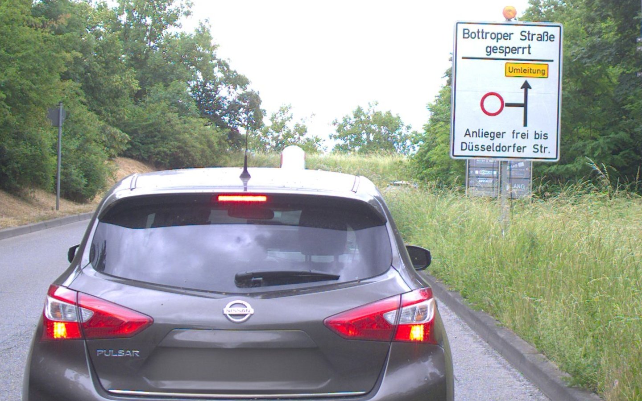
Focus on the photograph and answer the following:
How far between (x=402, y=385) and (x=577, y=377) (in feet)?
13.5

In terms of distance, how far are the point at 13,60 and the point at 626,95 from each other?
46.4 feet

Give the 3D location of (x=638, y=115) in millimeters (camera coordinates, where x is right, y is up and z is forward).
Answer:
(8159, 2163, 39220)

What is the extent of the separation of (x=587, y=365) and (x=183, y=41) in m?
67.8

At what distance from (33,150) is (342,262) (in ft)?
120

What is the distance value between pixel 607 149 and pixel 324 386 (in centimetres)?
2829

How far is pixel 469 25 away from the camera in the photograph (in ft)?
72.7

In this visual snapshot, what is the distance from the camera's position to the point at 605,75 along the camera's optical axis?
112ft

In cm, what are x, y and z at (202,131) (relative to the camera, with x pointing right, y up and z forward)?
(-556, 322, 7191)

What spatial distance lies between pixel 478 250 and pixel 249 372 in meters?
11.4

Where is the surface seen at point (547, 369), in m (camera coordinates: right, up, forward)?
(1.62, -1.20, 10.92)

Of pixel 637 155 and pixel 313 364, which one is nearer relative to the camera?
pixel 313 364

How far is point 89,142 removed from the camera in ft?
162

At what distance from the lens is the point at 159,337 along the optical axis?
5837 mm

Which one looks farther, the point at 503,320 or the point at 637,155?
the point at 637,155

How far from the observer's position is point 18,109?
3334 centimetres

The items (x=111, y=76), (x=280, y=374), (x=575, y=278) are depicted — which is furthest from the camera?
(x=111, y=76)

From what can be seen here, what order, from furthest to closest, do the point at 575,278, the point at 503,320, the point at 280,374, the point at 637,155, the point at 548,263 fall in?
the point at 637,155 > the point at 503,320 > the point at 548,263 > the point at 575,278 > the point at 280,374

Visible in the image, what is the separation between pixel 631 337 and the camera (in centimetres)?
908

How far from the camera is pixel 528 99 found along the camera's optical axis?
22.2 metres

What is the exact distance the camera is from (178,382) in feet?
18.9

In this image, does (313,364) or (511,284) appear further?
(511,284)

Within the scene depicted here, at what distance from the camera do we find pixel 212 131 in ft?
239
